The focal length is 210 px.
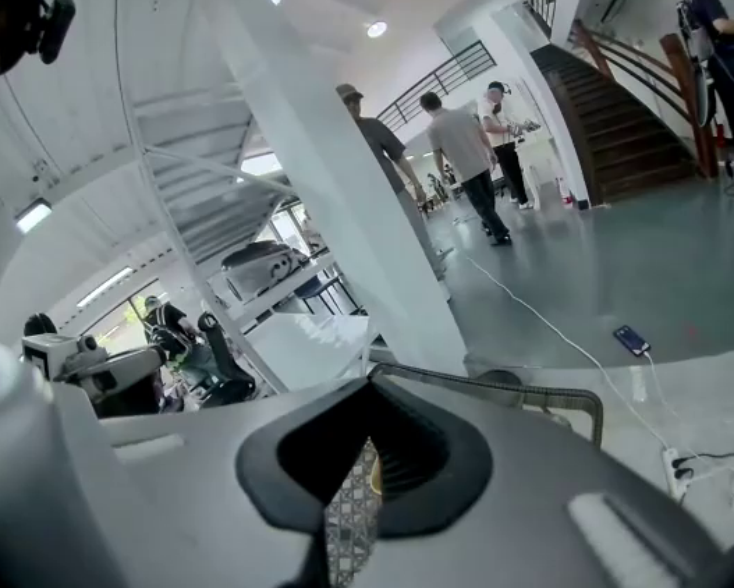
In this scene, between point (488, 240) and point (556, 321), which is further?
point (488, 240)

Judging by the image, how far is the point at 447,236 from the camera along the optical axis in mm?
2704

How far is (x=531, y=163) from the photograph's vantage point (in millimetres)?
1676

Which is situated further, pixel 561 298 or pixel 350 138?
pixel 561 298

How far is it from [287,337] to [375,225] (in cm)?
123.8

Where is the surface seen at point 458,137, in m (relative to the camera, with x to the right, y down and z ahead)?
(0.782, -1.326, 1.428)

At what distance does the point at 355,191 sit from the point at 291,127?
0.30m

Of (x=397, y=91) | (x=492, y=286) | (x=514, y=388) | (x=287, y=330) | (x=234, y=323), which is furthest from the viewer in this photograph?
(x=397, y=91)

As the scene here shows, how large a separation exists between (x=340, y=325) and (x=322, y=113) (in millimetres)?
1075

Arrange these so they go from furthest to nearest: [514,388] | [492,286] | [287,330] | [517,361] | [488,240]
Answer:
[488,240] > [287,330] > [492,286] > [517,361] > [514,388]

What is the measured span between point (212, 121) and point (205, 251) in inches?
30.69

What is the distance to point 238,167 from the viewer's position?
1.18 metres

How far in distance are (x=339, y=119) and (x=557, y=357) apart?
1.25 m

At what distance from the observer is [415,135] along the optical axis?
4441 millimetres

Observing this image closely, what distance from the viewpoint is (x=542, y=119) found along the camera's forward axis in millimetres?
1343

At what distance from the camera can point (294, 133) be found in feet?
1.79

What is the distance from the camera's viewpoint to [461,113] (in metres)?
1.38

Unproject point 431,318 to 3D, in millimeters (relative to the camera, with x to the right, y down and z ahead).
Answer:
(255, 100, 824)

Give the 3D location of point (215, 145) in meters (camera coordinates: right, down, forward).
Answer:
(-0.828, -0.776, 0.837)

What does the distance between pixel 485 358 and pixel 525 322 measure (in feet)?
0.95

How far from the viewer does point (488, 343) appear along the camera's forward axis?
96.6cm

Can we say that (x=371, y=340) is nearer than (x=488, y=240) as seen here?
Yes

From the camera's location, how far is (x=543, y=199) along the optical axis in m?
1.92
